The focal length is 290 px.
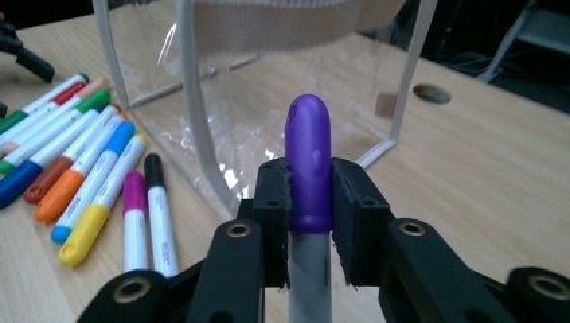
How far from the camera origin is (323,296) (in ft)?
0.308

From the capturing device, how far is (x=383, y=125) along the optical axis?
0.330 meters

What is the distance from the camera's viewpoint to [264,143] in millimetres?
307

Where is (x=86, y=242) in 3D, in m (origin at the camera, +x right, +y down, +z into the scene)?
(-0.144, 0.059, 0.211)

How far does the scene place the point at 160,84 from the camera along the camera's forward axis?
377mm

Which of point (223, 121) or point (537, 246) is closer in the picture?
point (537, 246)

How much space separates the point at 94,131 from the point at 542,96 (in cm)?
209.7

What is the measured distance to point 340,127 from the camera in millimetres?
331

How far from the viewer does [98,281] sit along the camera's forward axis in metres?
0.203

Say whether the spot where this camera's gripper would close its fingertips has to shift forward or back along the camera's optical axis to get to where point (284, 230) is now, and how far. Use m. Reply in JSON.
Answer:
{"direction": "back", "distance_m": 0.039}

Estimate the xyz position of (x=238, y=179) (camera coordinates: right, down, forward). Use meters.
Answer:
(-0.043, 0.017, 0.272)

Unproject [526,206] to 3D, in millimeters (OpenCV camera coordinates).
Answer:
(219, 41, 263)

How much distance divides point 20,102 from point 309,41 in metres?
0.378

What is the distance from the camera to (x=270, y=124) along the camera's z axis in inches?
12.98

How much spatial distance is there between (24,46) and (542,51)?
231.3 centimetres

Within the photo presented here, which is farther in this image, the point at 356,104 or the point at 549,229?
the point at 356,104

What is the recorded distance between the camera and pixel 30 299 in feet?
0.634

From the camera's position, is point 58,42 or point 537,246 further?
point 58,42

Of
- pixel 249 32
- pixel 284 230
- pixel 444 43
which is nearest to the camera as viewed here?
pixel 284 230

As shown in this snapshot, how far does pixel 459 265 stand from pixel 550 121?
423mm

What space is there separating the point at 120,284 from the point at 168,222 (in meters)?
0.182

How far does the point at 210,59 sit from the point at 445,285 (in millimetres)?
117

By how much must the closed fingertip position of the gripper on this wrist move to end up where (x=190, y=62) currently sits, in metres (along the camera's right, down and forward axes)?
(-0.047, -0.047, 0.006)

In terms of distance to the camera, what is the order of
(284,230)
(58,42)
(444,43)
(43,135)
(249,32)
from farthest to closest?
(444,43), (58,42), (43,135), (249,32), (284,230)

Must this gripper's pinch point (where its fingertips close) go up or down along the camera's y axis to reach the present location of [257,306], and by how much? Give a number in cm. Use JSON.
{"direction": "down", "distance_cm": 1.7}

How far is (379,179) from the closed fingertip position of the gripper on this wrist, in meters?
0.186

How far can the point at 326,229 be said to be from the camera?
0.093 metres
